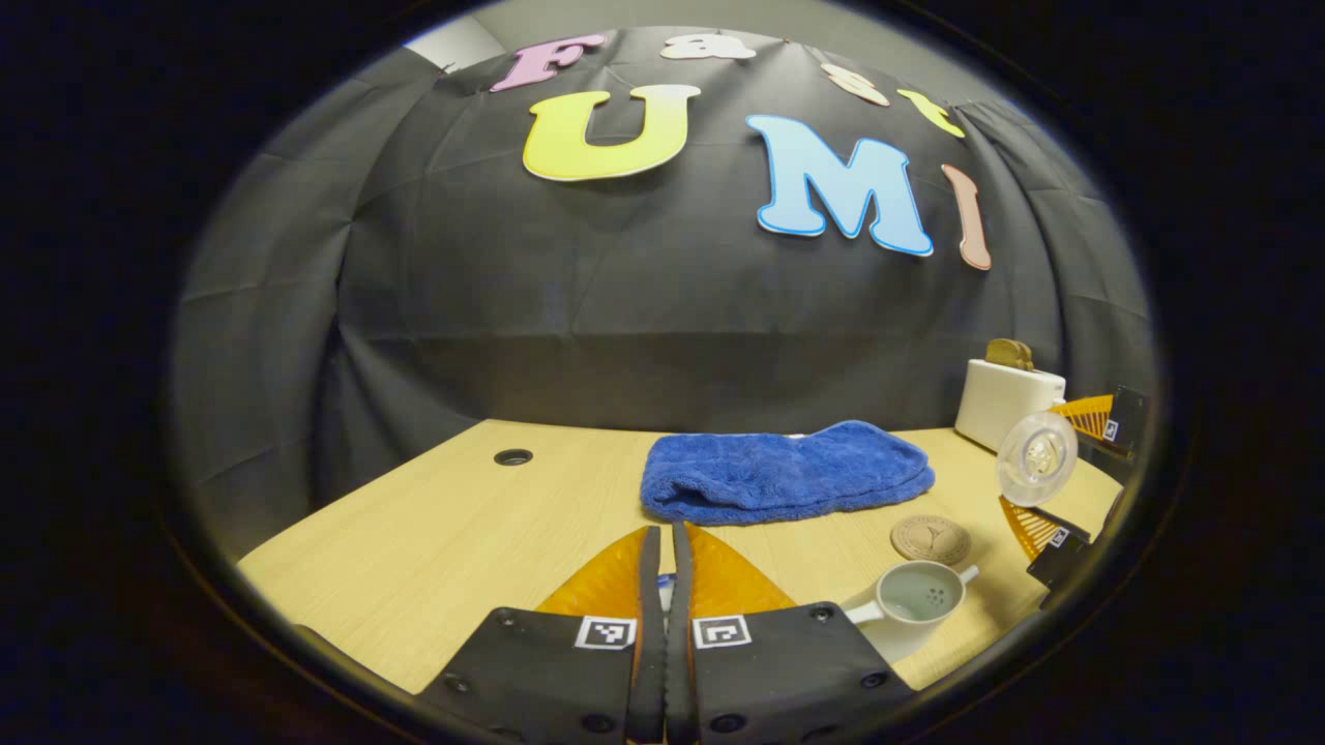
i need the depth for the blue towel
It's roughly 34.2 cm from the lens.
